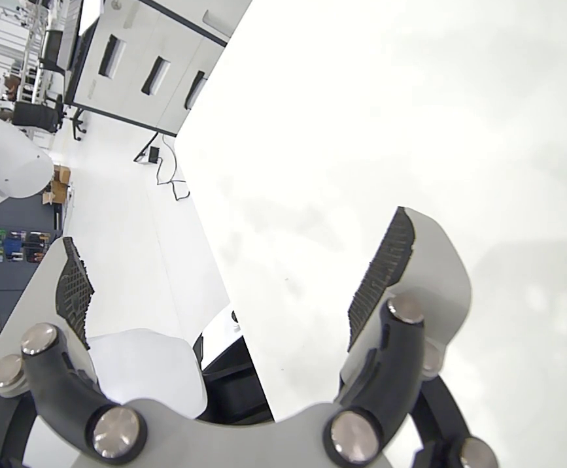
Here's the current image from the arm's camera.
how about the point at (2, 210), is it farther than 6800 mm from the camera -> No.
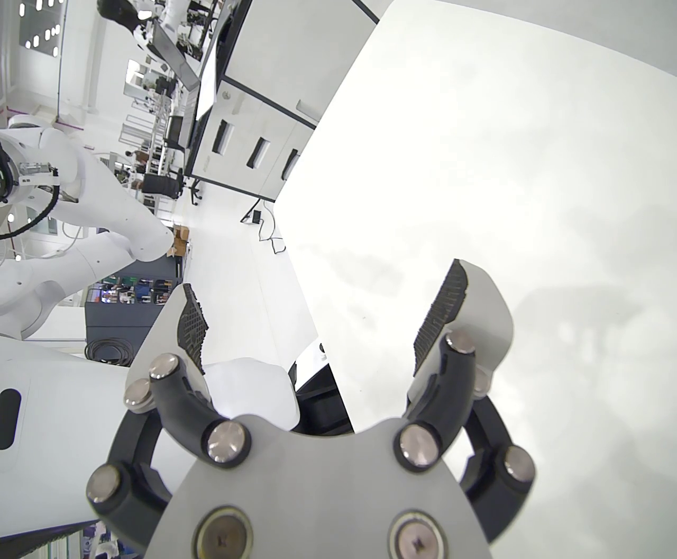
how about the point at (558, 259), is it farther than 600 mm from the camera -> No.
